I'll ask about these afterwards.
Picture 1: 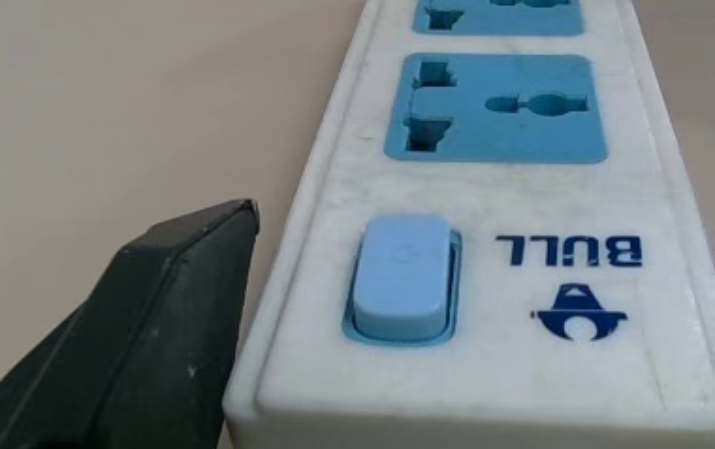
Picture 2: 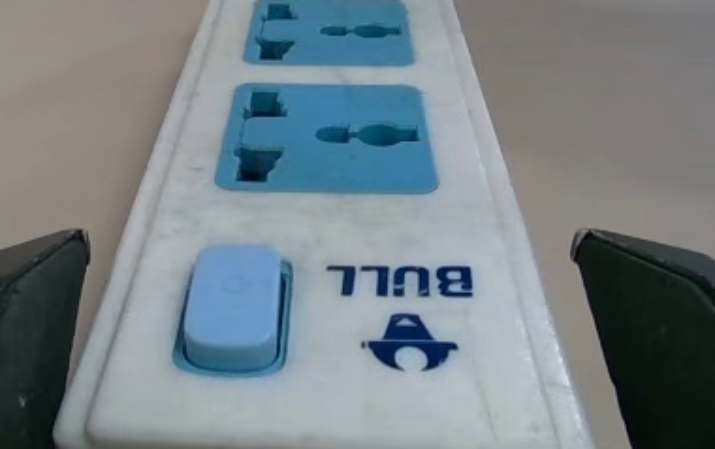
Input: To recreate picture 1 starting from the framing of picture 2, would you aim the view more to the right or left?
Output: Left.
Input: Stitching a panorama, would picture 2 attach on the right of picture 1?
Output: Yes.
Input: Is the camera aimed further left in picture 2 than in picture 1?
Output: No.
